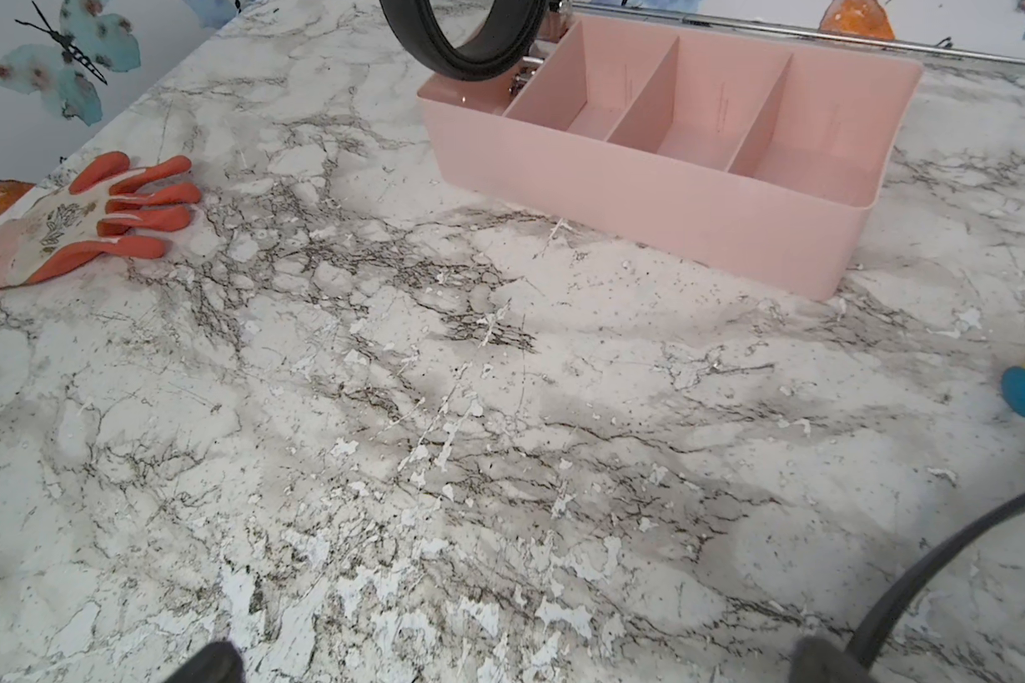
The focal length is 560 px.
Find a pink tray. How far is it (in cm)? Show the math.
Location: (648, 212)
Endpoints: (620, 237), (687, 28)
Size in pixels = sqrt((687 - 620)^2 + (237 - 28)^2) = 219 px
Physical size: about 13.7 cm
Depth = focal length * physical size / size in pixels = 560 * 13.7 / 219 = 35.0 cm
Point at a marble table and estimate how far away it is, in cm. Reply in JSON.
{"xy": [389, 465], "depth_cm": 32.3}
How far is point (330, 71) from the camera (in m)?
0.560
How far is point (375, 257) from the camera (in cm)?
41.3
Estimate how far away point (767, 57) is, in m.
0.353
